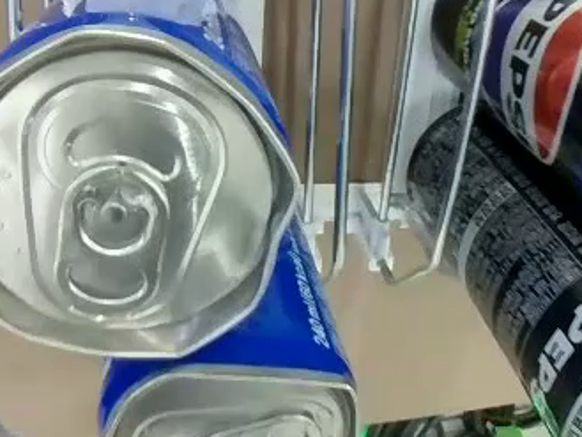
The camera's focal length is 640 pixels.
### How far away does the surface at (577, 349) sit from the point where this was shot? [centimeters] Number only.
13.5

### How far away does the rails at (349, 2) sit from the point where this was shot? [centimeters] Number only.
21.4

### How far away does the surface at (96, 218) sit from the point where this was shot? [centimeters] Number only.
8.6

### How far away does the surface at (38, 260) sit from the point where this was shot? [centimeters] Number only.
8.8

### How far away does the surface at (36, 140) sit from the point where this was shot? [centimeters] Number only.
7.9

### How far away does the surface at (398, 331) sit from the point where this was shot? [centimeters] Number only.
30.1

